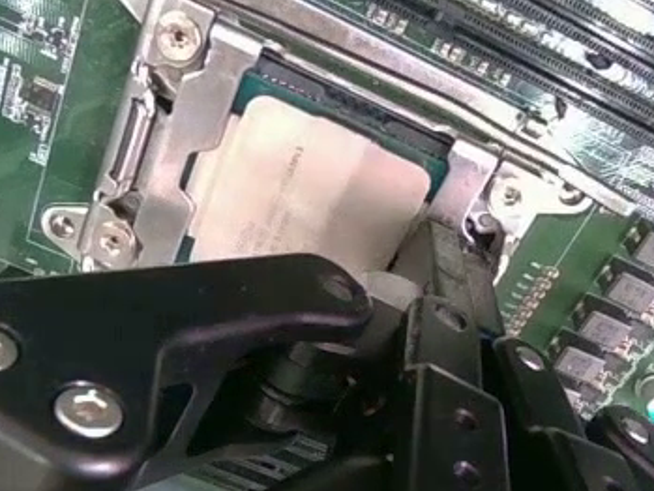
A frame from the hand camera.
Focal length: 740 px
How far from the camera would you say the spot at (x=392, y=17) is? 14.0cm
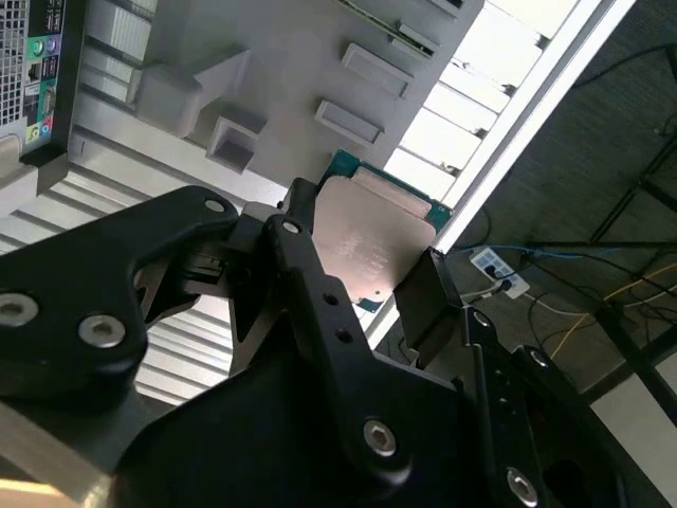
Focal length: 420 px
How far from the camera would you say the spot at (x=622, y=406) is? 159.2cm
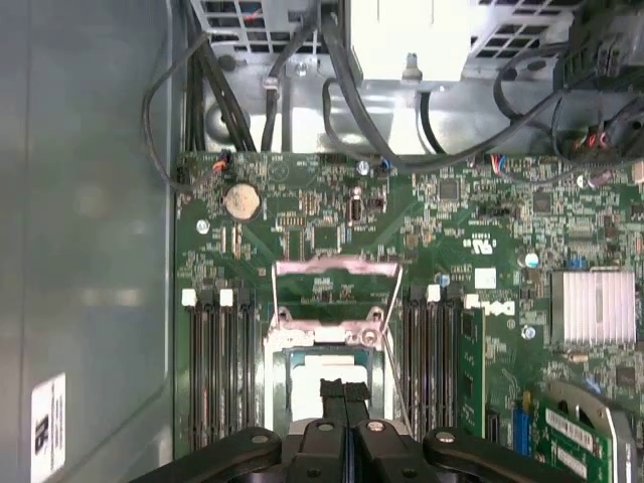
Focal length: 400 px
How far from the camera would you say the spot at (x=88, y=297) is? 14.6cm
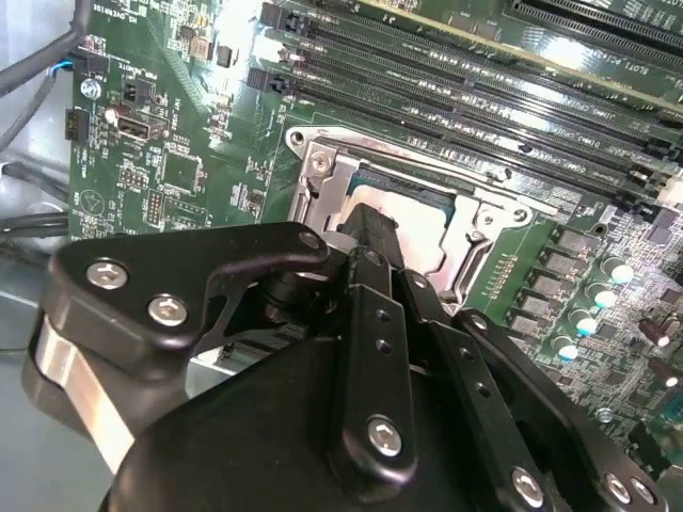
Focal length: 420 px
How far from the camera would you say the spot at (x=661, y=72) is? 14.3cm
